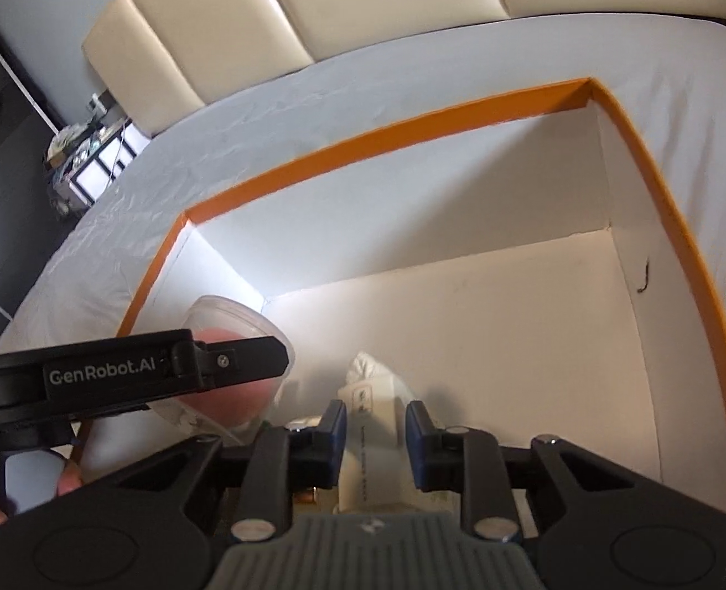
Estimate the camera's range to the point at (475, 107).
0.201 meters
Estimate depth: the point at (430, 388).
0.244 meters
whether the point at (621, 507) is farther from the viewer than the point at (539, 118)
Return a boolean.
False
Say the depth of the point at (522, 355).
0.229 meters
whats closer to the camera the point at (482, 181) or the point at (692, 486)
The point at (692, 486)
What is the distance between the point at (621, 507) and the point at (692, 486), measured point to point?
0.087 meters
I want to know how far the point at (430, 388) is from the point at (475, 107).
0.164 meters
